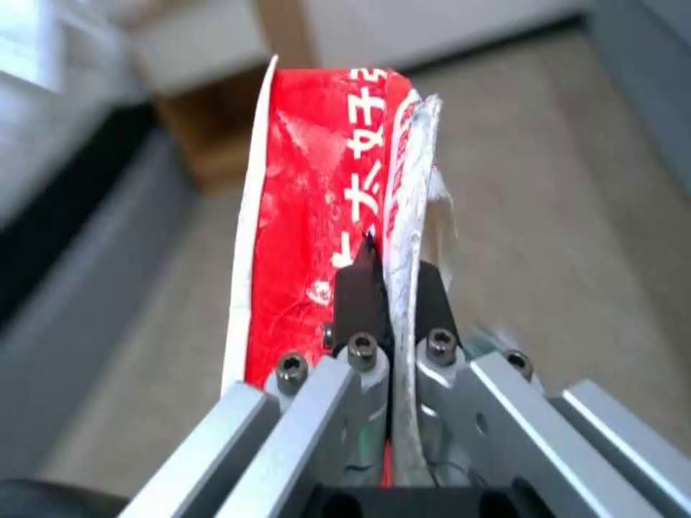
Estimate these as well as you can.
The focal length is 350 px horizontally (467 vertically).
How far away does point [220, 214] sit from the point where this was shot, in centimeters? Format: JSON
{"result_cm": 109}

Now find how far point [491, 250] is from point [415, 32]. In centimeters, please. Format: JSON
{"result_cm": 68}

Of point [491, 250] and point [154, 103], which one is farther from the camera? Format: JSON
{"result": "point [154, 103]"}

